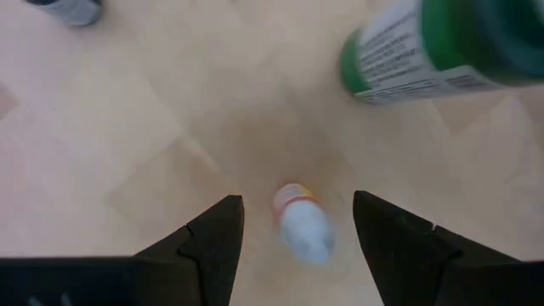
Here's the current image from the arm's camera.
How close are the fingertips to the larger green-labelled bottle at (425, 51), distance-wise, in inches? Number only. 2.6
